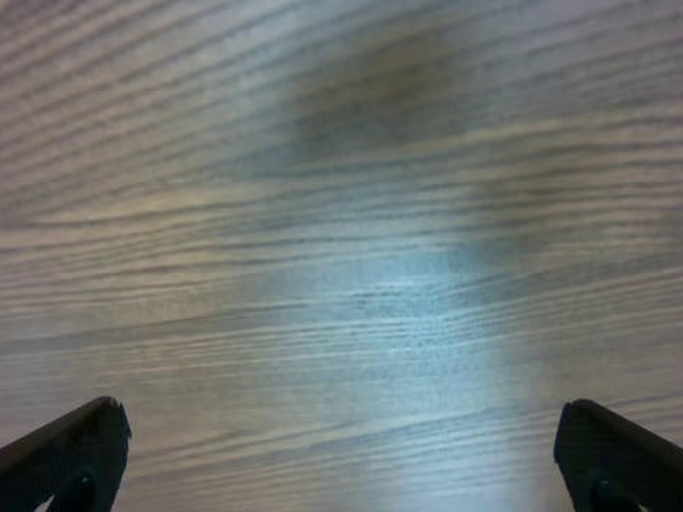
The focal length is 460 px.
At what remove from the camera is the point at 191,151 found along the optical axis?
0.209 meters

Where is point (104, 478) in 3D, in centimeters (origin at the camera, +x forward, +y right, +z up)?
(8.7, -4.5, -4.2)

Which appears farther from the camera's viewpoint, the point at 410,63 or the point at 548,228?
the point at 548,228

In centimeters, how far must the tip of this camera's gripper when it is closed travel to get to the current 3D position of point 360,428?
20.6

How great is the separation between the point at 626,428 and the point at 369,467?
0.255 metres

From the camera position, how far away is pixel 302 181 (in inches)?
8.31

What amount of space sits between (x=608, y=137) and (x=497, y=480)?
0.223m

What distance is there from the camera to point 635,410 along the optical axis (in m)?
0.257

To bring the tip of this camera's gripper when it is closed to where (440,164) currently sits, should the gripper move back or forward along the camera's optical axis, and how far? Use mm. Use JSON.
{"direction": "forward", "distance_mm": 106}

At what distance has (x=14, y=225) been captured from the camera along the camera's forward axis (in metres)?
0.238

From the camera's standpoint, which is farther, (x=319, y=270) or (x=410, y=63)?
(x=319, y=270)

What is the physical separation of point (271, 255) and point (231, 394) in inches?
4.14

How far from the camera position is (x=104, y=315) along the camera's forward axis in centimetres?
26.2

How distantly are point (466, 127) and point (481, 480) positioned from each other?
0.229m

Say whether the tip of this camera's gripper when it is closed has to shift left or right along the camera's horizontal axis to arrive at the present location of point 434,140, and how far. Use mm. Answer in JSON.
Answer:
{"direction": "right", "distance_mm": 40}

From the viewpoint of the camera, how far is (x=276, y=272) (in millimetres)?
237

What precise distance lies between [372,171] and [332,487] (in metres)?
0.227

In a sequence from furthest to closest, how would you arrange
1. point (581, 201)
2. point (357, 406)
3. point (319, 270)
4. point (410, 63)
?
point (357, 406) → point (319, 270) → point (581, 201) → point (410, 63)

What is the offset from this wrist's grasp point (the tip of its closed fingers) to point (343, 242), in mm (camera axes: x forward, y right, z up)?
(129, 1, 41)

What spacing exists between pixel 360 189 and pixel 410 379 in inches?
4.60

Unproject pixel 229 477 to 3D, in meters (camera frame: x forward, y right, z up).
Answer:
(0.323, -0.078, -0.155)

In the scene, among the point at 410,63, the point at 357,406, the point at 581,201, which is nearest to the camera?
the point at 410,63

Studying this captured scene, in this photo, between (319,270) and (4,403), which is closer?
(319,270)

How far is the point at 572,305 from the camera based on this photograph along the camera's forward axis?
9.00 inches

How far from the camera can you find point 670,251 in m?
0.210

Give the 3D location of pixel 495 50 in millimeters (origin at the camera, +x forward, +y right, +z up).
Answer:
(177, 60, 79)

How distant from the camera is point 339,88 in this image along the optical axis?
0.622ft
